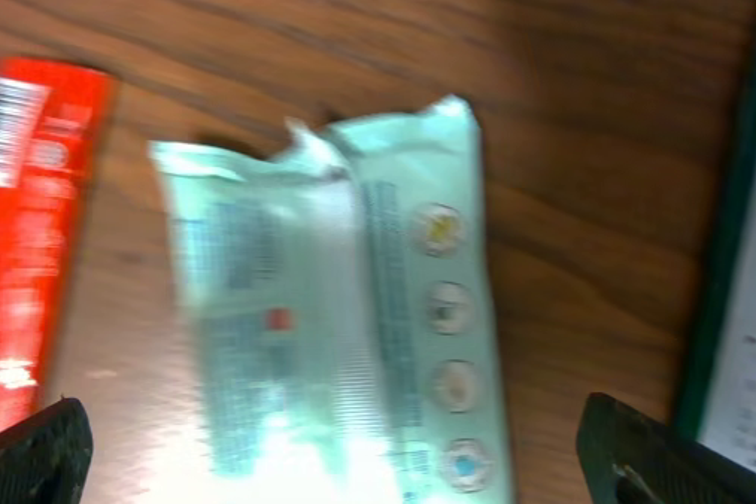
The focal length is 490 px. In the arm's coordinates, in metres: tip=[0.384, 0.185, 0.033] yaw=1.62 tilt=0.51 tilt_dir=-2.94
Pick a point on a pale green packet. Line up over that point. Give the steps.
Pale green packet: pixel (331, 281)
Spot straight below the gripper: (335, 407)
Error right in the image: about -0.001 m
Error up in the image: about 0.032 m
Image right, in the arm's axes = (cos(yaw), sin(yaw)) = (cos(1.62), sin(1.62)) = (-0.049, 0.999)
Image up, in the arm's axes = (-sin(yaw), cos(yaw)) = (-0.999, -0.049)
Move = error right * image right + error up * image up = -0.001 * (-0.049, 0.999) + 0.032 * (-0.999, -0.049) = (-0.032, -0.003) m
Target = tip + move = (0.384, 0.185) + (-0.032, -0.003) = (0.352, 0.182) m
Distance to move = sqrt((-0.032)^2 + (-0.003)^2) = 0.032 m
Already lined up (within 0.02 m)? 0.032 >= 0.02, so no
